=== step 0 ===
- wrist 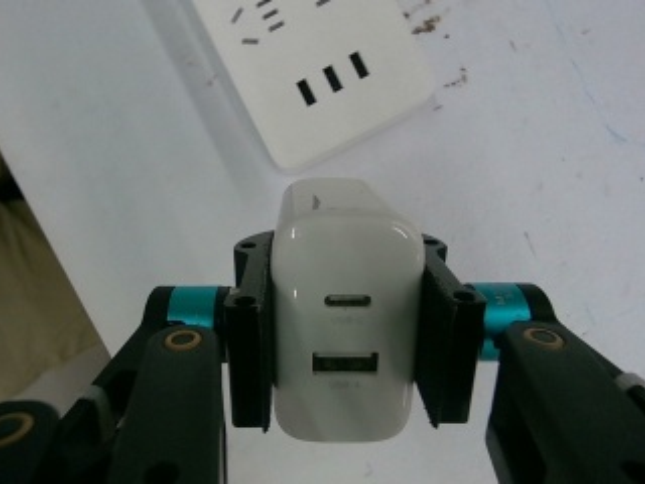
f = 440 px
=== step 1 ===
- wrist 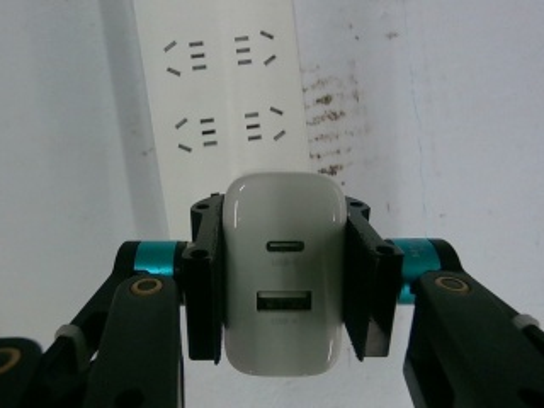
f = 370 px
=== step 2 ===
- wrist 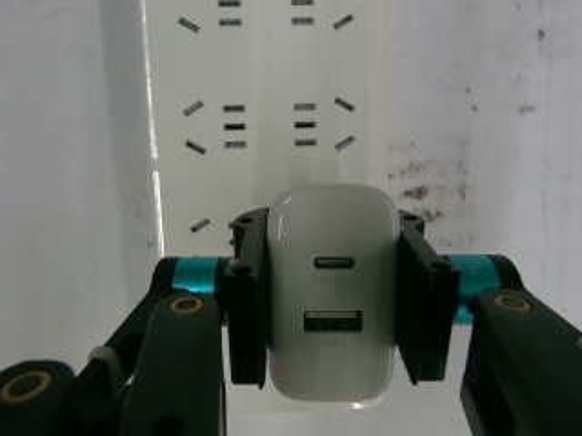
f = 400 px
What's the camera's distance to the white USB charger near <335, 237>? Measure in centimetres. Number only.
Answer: 9.0
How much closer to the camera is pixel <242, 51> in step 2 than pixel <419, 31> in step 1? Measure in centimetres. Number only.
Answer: 11.0
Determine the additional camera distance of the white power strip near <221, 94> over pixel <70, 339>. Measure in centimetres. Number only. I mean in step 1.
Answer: 14.2
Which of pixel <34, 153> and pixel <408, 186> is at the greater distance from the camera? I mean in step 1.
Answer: pixel <408, 186>
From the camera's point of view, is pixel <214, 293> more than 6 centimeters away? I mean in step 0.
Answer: yes
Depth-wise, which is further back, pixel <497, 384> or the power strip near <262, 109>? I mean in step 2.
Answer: power strip near <262, 109>
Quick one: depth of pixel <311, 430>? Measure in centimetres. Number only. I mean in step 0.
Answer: 9.9
